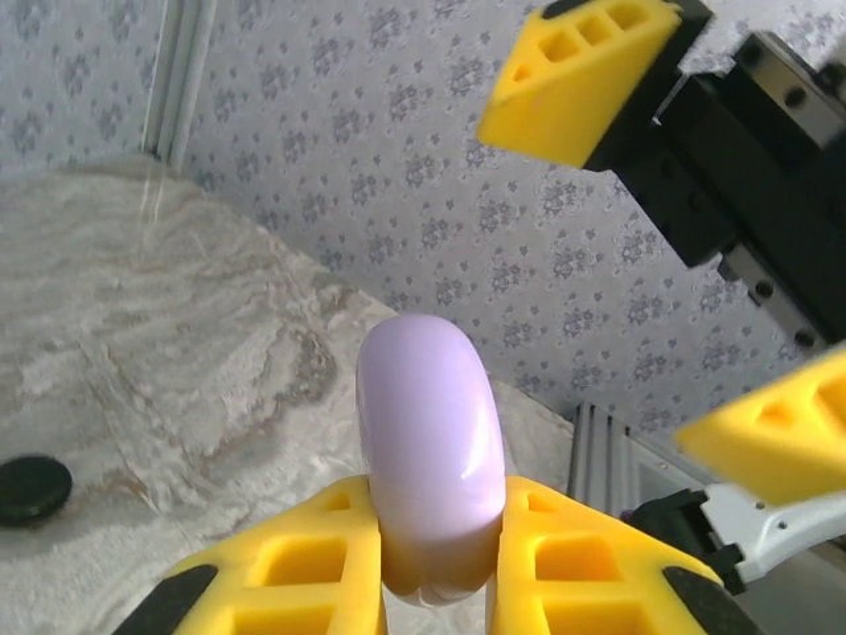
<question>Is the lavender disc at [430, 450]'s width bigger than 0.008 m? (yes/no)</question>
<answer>Yes</answer>
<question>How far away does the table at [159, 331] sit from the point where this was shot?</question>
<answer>49.7 cm.</answer>
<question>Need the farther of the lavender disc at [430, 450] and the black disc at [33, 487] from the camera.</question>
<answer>That's the black disc.</answer>
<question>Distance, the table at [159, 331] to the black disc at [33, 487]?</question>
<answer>Around 19.3 cm.</answer>
